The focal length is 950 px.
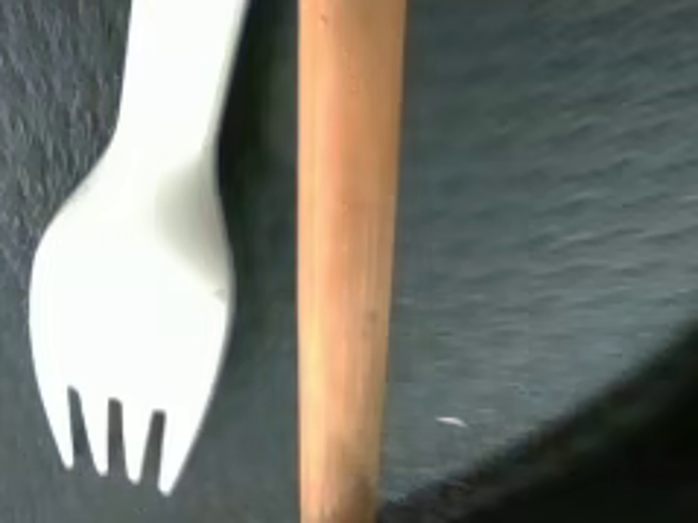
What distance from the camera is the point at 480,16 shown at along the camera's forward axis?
11.5 cm

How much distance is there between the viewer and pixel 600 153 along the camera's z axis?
12.2 centimetres

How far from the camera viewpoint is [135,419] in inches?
5.70

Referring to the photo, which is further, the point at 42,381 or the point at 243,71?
the point at 42,381

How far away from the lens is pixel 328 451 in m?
0.088

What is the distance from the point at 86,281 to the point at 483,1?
66 millimetres

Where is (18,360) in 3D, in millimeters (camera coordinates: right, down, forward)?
(-51, 15, 145)

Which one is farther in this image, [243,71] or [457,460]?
[457,460]

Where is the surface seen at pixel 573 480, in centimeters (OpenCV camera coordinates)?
(3.4, 3.3, 14.3)

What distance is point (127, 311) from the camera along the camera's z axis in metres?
0.133

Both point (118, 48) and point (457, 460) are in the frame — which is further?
point (457, 460)

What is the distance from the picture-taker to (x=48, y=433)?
0.151 metres

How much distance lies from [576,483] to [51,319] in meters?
0.081

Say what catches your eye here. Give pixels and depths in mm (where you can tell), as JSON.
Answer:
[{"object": "fork", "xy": [156, 229], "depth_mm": 128}, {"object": "chopstick", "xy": [357, 138]}]

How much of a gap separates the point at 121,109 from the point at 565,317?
0.067 metres

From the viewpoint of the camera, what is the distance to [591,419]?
141 mm

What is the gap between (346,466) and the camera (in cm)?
8.8

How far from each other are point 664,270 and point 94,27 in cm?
8.2
